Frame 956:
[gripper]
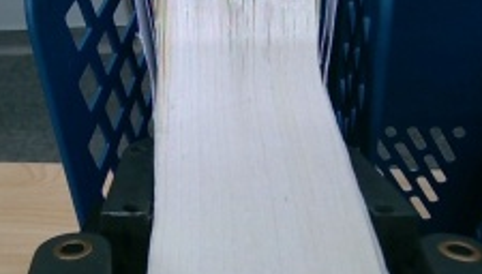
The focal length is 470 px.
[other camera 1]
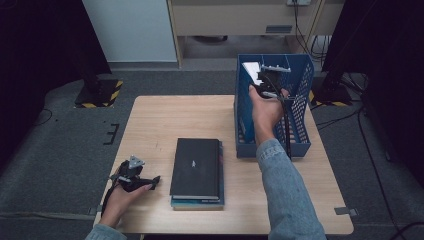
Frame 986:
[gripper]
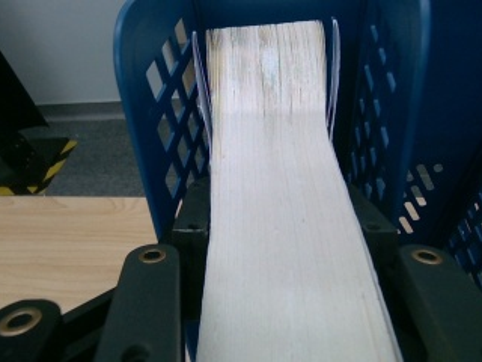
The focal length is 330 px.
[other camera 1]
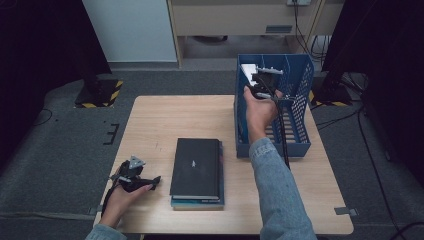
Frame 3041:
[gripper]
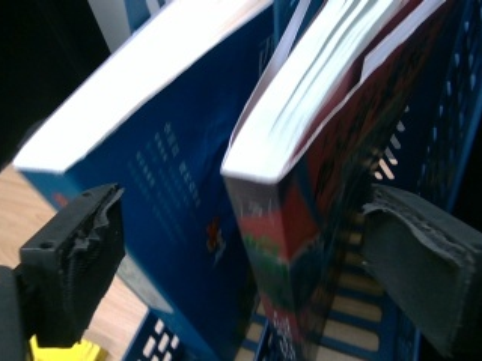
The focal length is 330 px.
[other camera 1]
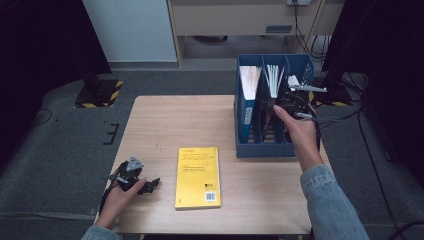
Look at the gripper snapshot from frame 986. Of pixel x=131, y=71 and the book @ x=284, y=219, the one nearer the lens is the book @ x=284, y=219.
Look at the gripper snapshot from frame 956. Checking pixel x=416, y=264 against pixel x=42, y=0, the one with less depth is pixel x=416, y=264.
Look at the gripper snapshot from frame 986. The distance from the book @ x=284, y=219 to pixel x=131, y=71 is 6.6 cm.
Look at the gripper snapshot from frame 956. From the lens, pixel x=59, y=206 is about 39.5 cm away.
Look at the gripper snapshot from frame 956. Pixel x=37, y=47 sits 11.4 cm from the camera.
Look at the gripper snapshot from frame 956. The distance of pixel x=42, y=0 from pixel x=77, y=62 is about 2.4 cm.
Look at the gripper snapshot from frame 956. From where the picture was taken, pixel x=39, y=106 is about 139.5 cm away.
